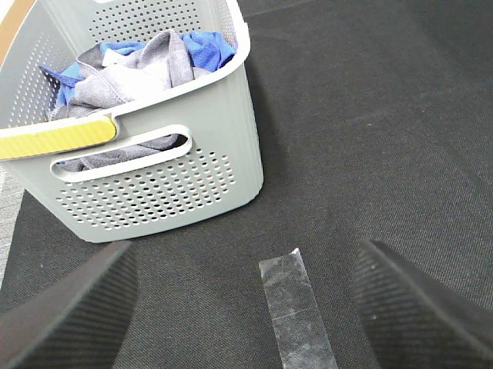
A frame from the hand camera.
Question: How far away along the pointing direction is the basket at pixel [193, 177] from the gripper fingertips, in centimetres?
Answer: Looks like 24.6 cm.

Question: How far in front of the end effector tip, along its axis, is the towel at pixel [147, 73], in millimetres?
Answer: Something like 358 mm.

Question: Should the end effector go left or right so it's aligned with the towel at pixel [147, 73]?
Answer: Hmm, left.

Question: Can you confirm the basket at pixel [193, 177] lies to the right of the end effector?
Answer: no

